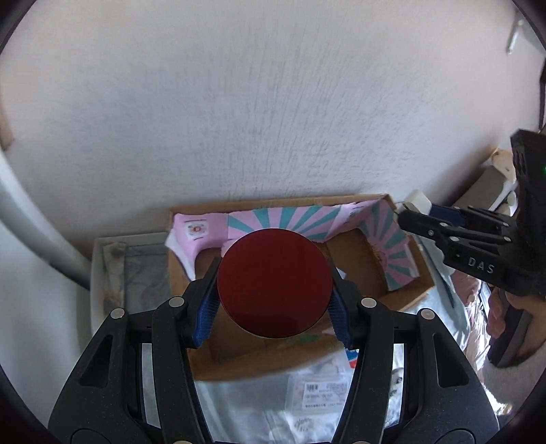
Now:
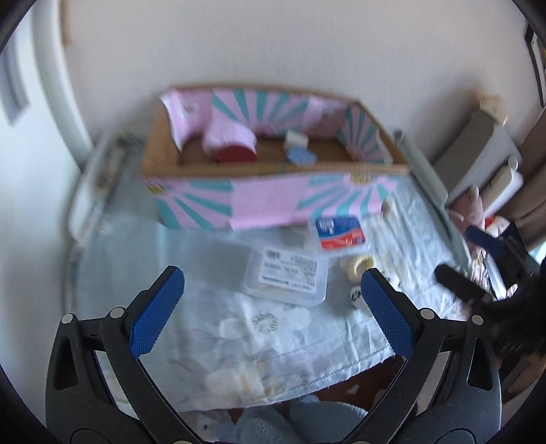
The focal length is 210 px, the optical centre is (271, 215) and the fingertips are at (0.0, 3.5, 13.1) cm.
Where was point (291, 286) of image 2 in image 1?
[327, 406]
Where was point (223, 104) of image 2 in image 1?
[241, 223]
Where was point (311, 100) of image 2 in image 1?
[342, 206]
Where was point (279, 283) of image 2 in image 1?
[318, 407]
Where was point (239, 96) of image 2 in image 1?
[261, 214]
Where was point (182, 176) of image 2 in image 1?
[221, 381]
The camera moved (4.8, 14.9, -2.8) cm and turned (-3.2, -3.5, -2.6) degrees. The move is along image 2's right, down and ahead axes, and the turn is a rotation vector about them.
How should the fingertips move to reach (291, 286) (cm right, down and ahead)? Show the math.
Match in image 1: (327, 406)
Lens distortion: too large to triangulate
Estimated depth ≈ 20.6 cm
Right of the camera ≈ 2.0 cm
Down from the camera ≈ 7.4 cm
Offset = (right, down, depth) - fingertips = (2.0, 7.4, 20.6) - (0.0, 3.5, 13.1) = (2.0, 3.9, 7.5) cm
Is that point where the fingertips would close? no
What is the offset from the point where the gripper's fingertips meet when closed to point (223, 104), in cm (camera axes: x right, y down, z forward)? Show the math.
Match in image 1: (241, 223)
Lens distortion: too large to triangulate
Estimated depth ≈ 25.5 cm
Right of the camera ≈ -6.7 cm
Down from the camera ≈ -15.3 cm
Offset = (right, down, depth) - fingertips = (-6.7, -15.3, 25.5) - (0.0, 3.5, 13.1) = (-6.7, -18.8, 12.4) cm
Is that point where the fingertips would close? no
